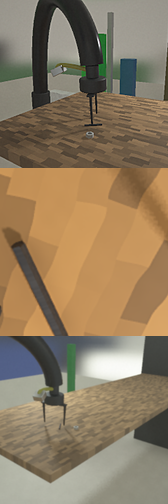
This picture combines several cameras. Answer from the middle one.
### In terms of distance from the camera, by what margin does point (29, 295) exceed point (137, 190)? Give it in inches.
About 1.1 inches

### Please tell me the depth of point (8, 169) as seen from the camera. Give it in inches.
About 6.4 inches

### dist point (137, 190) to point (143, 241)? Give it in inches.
About 0.9 inches

